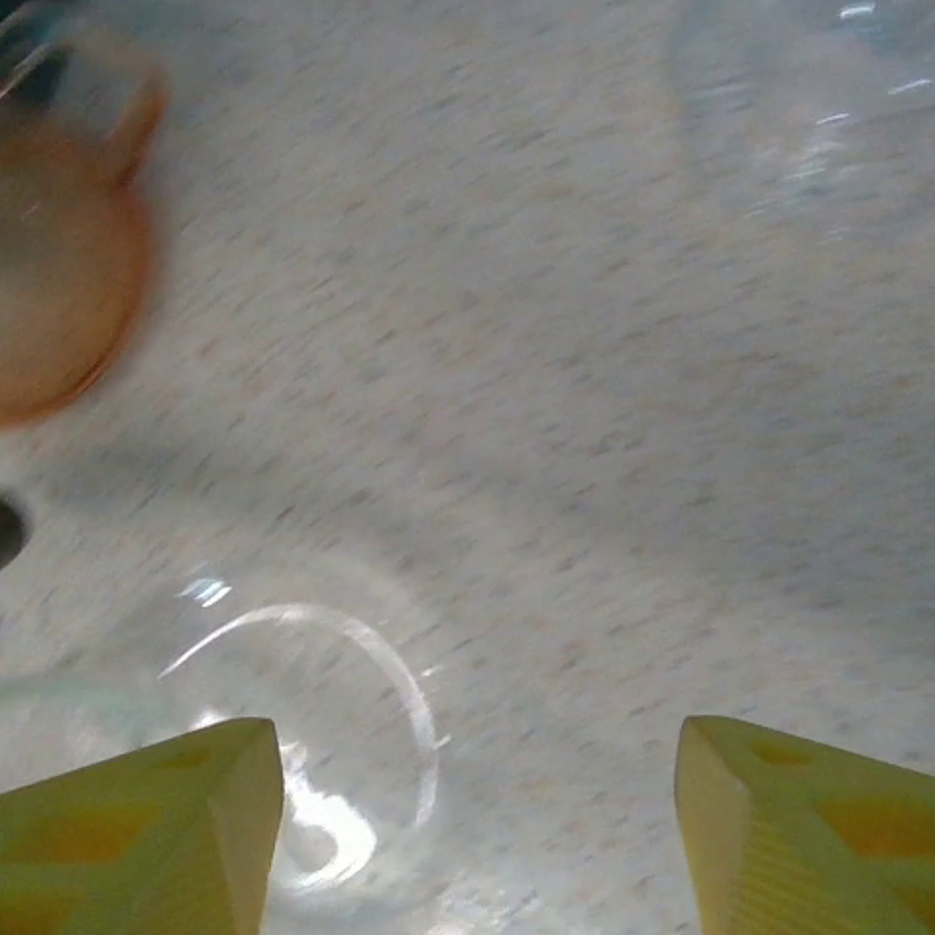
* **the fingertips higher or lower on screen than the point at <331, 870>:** higher
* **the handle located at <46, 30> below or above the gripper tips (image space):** above
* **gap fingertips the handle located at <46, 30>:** 0.287 metres
